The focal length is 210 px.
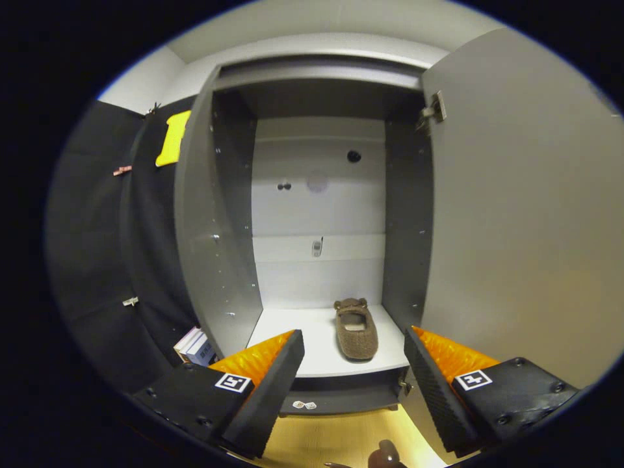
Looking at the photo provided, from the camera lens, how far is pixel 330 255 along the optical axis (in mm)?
544

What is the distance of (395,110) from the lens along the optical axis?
1.166ft

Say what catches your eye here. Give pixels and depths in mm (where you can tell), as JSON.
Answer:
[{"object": "brown fluffy slipper", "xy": [356, 330]}, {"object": "hinge", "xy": [433, 112], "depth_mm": 208}, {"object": "shoe cabinet", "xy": [318, 214], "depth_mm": 522}, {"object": "wooden floor", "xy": [331, 439]}, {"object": "black cloth wall", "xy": [104, 260]}]

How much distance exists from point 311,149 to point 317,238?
10.04 inches

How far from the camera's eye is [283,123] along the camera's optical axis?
1.541 feet

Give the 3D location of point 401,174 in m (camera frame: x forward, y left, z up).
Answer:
(0.387, -0.174, 0.141)

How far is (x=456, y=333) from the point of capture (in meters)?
0.191

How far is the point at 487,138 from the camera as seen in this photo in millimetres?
134

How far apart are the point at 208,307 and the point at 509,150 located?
1.351 ft

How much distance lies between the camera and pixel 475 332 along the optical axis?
0.519 ft

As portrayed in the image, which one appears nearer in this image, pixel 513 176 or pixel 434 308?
pixel 513 176

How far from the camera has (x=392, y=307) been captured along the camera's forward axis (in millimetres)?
472

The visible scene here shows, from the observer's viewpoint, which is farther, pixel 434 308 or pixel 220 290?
pixel 220 290

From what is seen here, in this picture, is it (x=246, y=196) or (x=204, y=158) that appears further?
(x=246, y=196)

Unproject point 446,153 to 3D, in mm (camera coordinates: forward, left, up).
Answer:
(212, -163, 121)

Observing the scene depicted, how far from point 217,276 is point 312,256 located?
27.8 centimetres

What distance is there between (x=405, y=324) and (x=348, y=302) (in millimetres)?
153

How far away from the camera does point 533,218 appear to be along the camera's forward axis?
97mm
